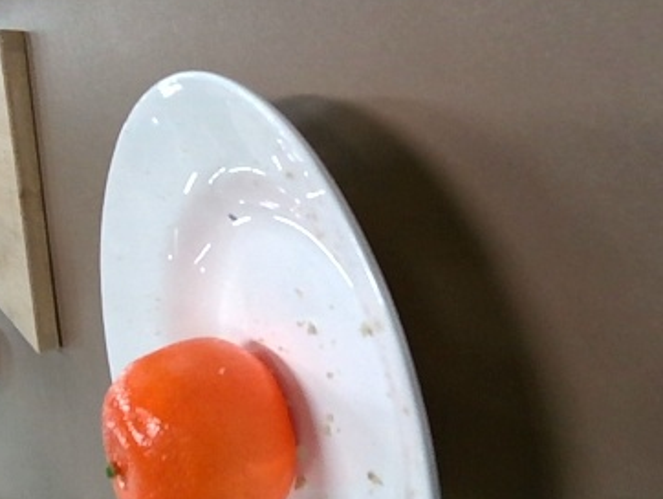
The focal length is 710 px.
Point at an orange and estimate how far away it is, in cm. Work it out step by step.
Pixel: (202, 443)
Endpoints: (110, 466), (304, 415)
Span in the image = √((304 - 110)² + (466 - 415)²) = 201 px
Actual span ≈ 6.8 cm
Distance = focal length × actual span / span in the image = 710 × 6.8 / 201 = 24.0 cm
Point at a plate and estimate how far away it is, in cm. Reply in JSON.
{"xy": [255, 252], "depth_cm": 25.3}
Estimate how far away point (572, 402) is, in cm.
16.2
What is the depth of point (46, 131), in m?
0.48
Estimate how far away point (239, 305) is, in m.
0.27
